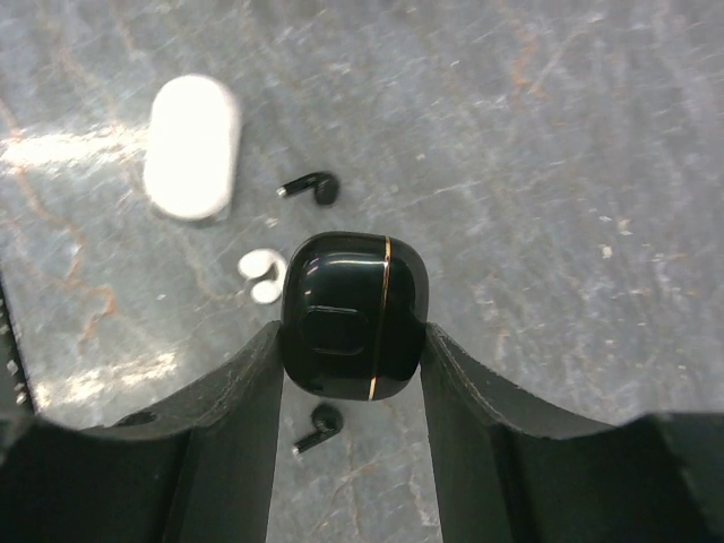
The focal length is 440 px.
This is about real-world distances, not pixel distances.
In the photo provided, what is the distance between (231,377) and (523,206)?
240mm

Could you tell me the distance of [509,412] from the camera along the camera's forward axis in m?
0.08

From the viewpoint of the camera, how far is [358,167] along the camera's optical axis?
9.80 inches

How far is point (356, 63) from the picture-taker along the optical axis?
247mm

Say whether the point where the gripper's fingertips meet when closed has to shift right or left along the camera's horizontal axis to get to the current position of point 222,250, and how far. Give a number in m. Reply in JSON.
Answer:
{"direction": "left", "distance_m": 0.069}

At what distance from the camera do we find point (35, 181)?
7.88 inches

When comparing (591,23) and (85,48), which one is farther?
(591,23)

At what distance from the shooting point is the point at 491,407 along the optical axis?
7.9 cm

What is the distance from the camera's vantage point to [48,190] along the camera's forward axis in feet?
0.66

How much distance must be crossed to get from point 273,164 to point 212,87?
0.05 meters

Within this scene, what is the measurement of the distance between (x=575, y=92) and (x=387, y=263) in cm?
25.0

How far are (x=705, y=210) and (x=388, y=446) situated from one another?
304 mm

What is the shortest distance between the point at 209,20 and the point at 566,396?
1.030ft

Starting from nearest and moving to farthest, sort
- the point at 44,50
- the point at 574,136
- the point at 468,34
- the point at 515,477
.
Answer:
the point at 515,477
the point at 44,50
the point at 468,34
the point at 574,136

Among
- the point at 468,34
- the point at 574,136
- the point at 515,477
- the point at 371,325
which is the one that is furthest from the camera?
the point at 574,136

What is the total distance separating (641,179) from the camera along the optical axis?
1.044 ft

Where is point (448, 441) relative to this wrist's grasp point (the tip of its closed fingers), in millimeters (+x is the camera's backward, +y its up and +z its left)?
(48, -18, -22)

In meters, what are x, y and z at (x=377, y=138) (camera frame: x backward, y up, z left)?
(-0.252, 0.076, -0.010)

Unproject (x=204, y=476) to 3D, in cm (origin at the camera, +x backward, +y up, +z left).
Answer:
(-6.5, -3.0, 2.3)

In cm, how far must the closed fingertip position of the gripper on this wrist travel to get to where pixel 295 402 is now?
11.0

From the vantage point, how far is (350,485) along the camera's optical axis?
252mm

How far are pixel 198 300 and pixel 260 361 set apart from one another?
0.13 metres

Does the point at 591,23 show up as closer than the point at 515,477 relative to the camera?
No

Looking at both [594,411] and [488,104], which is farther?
[594,411]

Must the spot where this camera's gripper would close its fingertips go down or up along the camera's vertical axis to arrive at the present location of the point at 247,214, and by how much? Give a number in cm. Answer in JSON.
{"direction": "up", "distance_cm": 5.1}

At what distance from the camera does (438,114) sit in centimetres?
26.4

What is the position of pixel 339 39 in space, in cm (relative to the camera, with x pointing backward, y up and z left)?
(-24.4, 12.9, 1.1)
